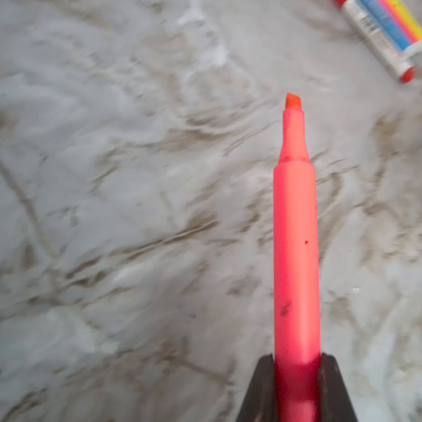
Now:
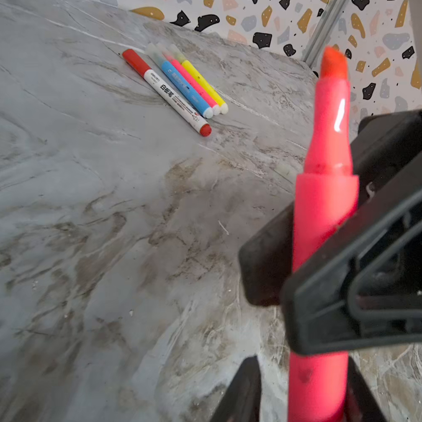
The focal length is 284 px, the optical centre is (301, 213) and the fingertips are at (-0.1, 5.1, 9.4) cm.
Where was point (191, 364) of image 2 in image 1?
[414, 360]
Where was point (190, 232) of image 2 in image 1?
[400, 203]
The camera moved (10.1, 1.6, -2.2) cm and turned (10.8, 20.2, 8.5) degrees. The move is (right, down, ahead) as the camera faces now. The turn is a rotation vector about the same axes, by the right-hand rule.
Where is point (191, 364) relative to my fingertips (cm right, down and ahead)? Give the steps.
In image 1: (414, 360)
Lens distortion: small
Corrected for the turn = (414, 360) rotated by (-10.8, -20.2, -8.5) degrees = (339, 406)
Parallax in x = 339 - 191 = 148 px
Pixels from centre = 339 - 301 = 38 px
Depth = (focal length × move right - pixels from centre × move ahead) / parallax = (284 × 10.1 - 38 × (-2.2)) / 148 = (2868.4 - (-83.6)) / 148 = 2952 / 148 = 19.9 cm
Right of the camera ≈ -7.7 cm
Down from the camera ≈ 9.8 cm
Offset = (right, down, depth) - fingertips = (-7.7, 9.8, 19.9) - (-0.1, 5.1, 9.4) = (-7.6, 4.7, 10.5) cm
Between the fingers? no
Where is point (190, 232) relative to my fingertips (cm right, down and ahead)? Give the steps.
In image 1: (400, 203)
Lens distortion: small
Corrected for the turn = (400, 203) rotated by (-10.8, -20.2, -8.5) degrees = (298, 250)
Parallax in x = 298 - 190 = 108 px
Pixels from centre = 298 - 301 = -3 px
Depth = (focal length × move right - pixels from centre × move ahead) / parallax = (284 × 10.1 - (-3) × (-2.2)) / 108 = (2868.4 - 6.6) / 108 = 2861.8 / 108 = 26.5 cm
Right of the camera ≈ -10.4 cm
Down from the camera ≈ 1.6 cm
Offset = (right, down, depth) - fingertips = (-10.4, 1.6, 26.5) - (-0.1, 5.1, 9.4) = (-10.3, -3.5, 17.1) cm
Between the fingers? no
